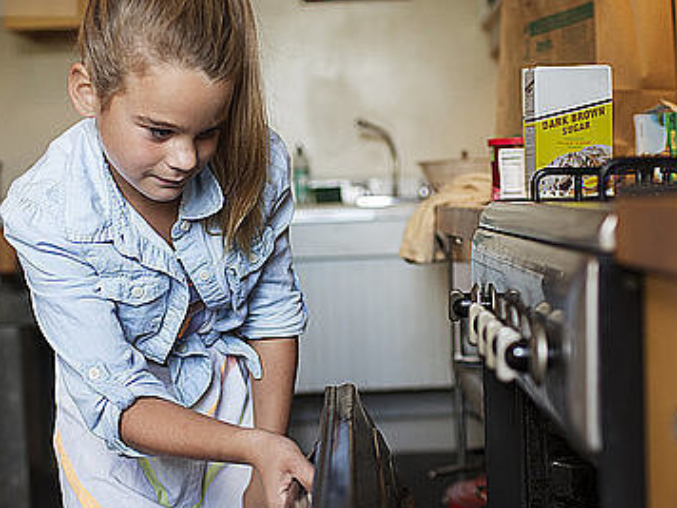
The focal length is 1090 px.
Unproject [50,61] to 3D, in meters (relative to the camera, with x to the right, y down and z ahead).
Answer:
(-1.08, -0.72, 4.11)

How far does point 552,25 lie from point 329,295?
1.57 m

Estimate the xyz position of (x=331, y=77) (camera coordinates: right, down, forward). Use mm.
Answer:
(-25, -667, 4116)

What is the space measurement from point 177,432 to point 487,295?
0.36 metres

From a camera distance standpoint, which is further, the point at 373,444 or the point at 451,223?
the point at 451,223

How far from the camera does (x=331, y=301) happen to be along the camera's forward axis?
3430 millimetres

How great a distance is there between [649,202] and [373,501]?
36 centimetres

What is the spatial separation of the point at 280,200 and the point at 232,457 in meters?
0.39

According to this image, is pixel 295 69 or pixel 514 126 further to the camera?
pixel 295 69

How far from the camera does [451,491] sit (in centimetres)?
244

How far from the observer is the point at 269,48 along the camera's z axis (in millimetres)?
1511

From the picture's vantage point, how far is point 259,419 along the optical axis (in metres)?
1.43

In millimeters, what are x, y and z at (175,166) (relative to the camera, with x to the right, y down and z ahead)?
(-170, -92, 1147)

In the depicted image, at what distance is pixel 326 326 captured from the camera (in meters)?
3.44

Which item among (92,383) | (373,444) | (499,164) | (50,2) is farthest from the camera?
(50,2)

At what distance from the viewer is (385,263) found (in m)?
3.43

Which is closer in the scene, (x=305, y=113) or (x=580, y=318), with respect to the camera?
(x=580, y=318)

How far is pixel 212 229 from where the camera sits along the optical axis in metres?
1.34

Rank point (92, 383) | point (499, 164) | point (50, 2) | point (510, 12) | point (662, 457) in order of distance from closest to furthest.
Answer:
point (662, 457) → point (92, 383) → point (499, 164) → point (510, 12) → point (50, 2)

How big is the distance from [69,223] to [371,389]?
233 cm

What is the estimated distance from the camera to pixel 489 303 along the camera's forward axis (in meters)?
1.08

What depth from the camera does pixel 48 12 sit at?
3.83 meters

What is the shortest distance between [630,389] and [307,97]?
3542mm
